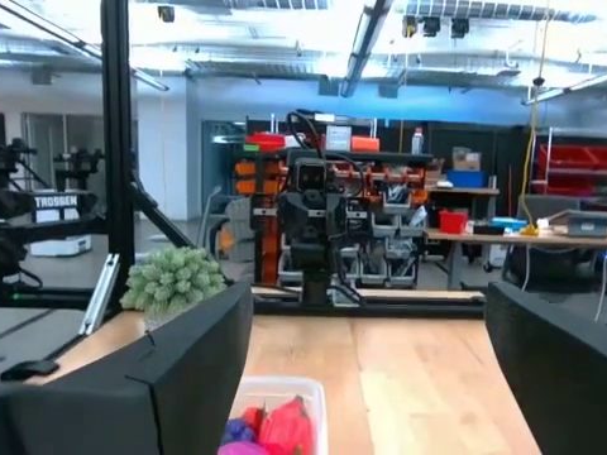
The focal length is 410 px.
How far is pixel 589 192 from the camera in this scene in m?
3.862

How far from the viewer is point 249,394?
42.8cm

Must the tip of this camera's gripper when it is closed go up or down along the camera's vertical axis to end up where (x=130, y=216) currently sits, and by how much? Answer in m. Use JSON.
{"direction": "up", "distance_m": 0.038}

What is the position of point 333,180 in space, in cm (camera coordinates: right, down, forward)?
(4.8, -7.5, 65.3)

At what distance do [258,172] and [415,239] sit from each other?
106.2 cm

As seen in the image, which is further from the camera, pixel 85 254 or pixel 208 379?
pixel 85 254

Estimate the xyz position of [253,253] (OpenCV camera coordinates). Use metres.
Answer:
(-0.337, 0.178, 2.833)

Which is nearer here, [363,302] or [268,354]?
[268,354]

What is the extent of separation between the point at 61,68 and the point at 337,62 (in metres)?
3.083

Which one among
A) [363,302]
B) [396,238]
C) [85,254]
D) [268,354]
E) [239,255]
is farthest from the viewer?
[85,254]

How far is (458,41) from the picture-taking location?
4.034 metres

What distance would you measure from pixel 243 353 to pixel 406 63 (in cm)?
489.3

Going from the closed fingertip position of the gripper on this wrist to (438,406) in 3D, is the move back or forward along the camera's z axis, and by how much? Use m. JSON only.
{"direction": "forward", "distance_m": 0.366}

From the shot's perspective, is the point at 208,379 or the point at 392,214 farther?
the point at 392,214

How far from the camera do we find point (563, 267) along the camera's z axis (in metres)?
2.692

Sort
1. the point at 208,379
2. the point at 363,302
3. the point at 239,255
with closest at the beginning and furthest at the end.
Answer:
the point at 208,379 < the point at 363,302 < the point at 239,255

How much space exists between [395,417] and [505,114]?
509.6cm

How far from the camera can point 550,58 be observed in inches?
162.00

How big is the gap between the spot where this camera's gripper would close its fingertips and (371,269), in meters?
2.237

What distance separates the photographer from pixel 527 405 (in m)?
0.084

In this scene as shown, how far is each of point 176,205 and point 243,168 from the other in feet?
8.600

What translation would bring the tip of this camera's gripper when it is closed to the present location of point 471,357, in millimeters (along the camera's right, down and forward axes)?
(237, 178, 496)

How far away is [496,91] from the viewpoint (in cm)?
474.0

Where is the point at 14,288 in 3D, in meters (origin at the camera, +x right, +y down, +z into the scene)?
(-0.567, 0.121, 0.833)

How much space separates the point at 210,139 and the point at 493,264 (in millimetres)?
3504

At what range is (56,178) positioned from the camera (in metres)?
4.700

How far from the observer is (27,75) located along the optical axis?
4.713 metres
